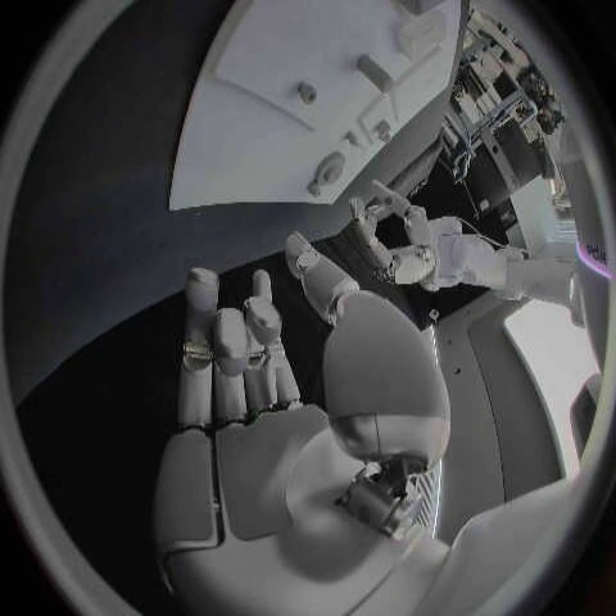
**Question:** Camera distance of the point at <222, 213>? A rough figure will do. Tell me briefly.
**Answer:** 20 cm or so.

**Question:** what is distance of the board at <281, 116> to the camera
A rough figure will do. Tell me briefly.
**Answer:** I'd say 13 cm.

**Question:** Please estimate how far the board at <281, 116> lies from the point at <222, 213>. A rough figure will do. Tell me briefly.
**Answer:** About 12 cm, straight-line.

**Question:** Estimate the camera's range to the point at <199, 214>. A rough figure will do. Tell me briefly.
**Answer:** Maybe 18 cm.

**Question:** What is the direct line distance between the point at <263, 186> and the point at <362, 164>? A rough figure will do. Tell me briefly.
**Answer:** It's about 27 cm.

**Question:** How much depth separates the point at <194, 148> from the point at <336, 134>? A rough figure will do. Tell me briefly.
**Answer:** My estimate is 10 cm.

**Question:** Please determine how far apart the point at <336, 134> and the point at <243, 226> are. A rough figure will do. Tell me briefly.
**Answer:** About 19 cm, straight-line.

